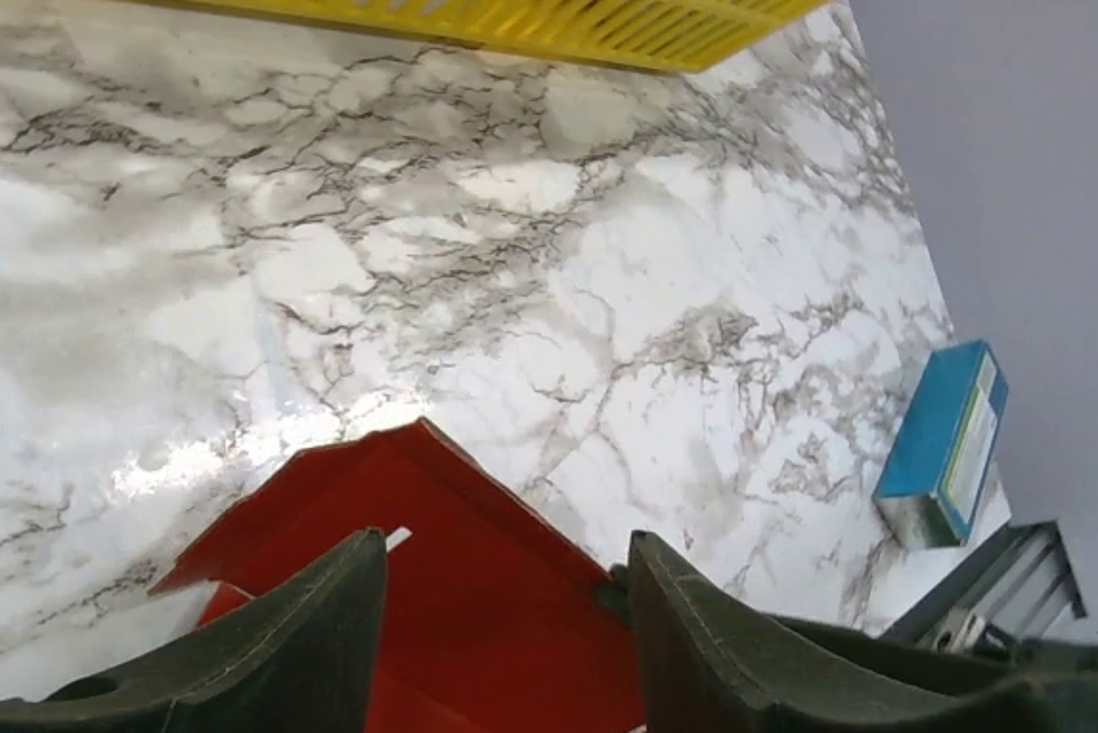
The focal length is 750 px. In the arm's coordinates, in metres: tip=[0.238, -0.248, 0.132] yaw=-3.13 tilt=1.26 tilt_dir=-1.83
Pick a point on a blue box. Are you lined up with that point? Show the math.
Blue box: pixel (934, 477)
Spot straight below the gripper: (282, 600)
Gap right in the image ≈ 0.394 m
Gap up in the image ≈ 0.095 m
Image right, in the arm's axes = (cos(yaw), sin(yaw)) = (cos(-3.13), sin(-3.13)) = (-1.000, -0.012)
Image up, in the arm's axes = (-sin(yaw), cos(yaw)) = (0.012, -1.000)
Move = gap right · image right + gap up · image up = 0.394 · (-1.000, -0.012) + 0.095 · (0.012, -1.000) = (-0.393, -0.100) m
Goal = tip + move = (0.238, -0.248) + (-0.393, -0.100) = (-0.155, -0.348) m
Length of the move = √((-0.393)² + (-0.100)²) = 0.406 m
Lined up (within 0.02 m)? 0.406 ≥ 0.02, so no
